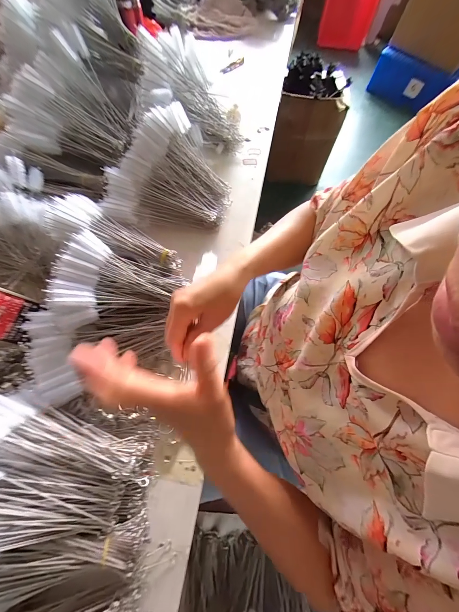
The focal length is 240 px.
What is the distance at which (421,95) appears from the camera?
163.1 cm

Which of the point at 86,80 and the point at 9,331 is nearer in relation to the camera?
the point at 9,331

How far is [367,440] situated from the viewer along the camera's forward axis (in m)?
0.20

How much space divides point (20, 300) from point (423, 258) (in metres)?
0.52

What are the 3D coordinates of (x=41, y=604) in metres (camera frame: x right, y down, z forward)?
(-0.213, 0.338, 0.275)

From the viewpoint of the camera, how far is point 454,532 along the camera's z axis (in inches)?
6.05

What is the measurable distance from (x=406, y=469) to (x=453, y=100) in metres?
0.27

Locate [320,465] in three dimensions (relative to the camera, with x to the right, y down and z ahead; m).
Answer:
(0.089, 0.156, 0.237)

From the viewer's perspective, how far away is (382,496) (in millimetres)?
192

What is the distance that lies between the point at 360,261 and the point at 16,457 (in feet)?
1.45

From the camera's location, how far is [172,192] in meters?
0.48

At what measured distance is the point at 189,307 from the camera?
0.25 m

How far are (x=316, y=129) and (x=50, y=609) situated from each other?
62.68 inches

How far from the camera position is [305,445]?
24.8cm

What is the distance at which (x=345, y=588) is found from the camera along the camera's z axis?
0.23 meters

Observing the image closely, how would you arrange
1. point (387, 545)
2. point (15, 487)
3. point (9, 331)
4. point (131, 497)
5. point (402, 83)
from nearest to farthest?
point (387, 545), point (15, 487), point (131, 497), point (9, 331), point (402, 83)

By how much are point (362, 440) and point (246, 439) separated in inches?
10.30

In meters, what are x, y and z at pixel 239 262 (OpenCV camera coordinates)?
(0.011, -0.051, 0.285)

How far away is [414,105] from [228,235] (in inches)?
83.11

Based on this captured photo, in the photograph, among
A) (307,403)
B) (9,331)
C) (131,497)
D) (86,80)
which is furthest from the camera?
(86,80)

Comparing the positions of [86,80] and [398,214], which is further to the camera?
[86,80]

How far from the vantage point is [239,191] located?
0.58m
